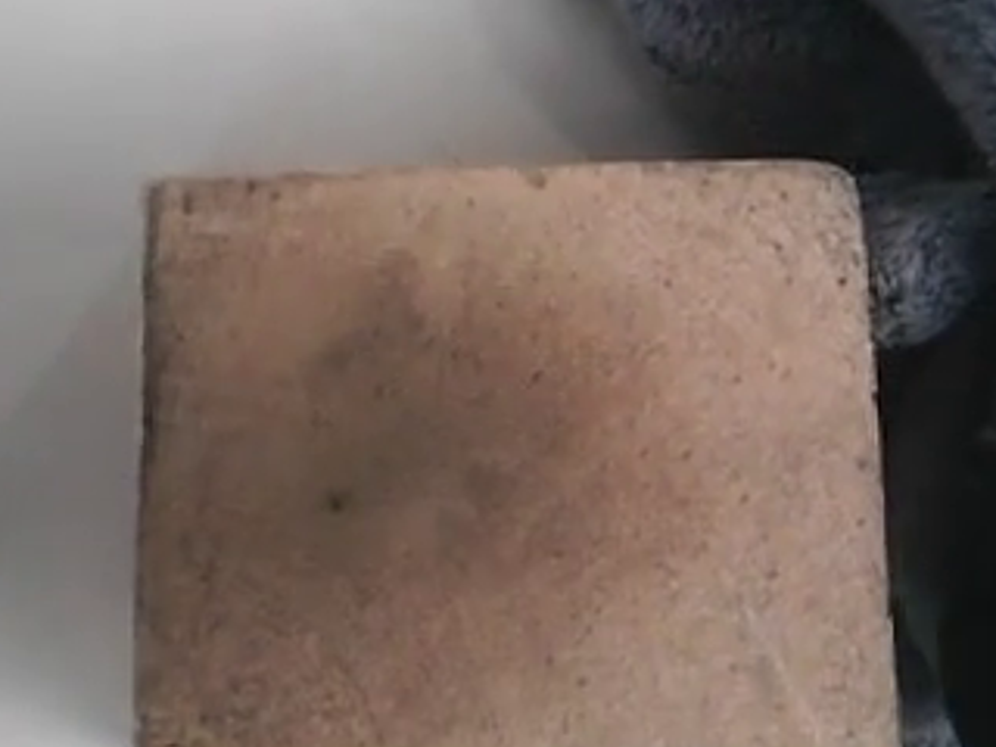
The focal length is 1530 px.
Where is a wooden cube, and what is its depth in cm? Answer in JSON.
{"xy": [512, 611], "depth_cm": 15.5}
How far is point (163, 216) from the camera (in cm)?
15.5
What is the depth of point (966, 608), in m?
0.117
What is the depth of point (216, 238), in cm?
15.6
